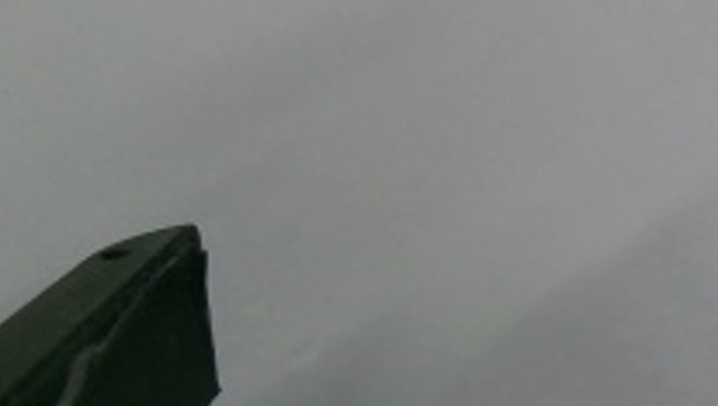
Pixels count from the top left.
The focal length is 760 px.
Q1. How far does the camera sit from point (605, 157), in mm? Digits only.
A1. 149

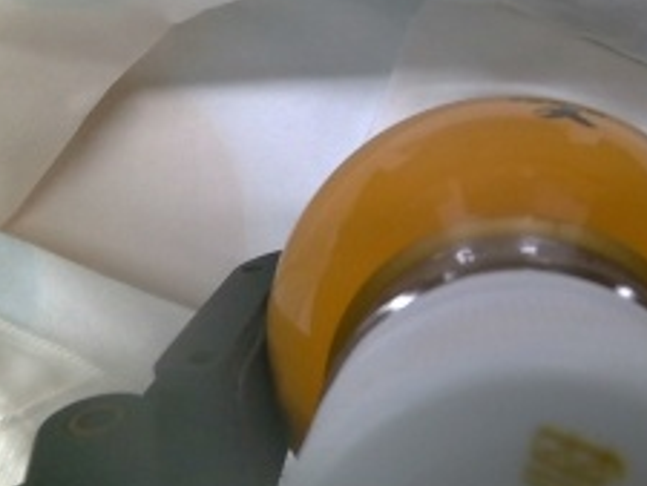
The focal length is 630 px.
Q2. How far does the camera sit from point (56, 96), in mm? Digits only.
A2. 190

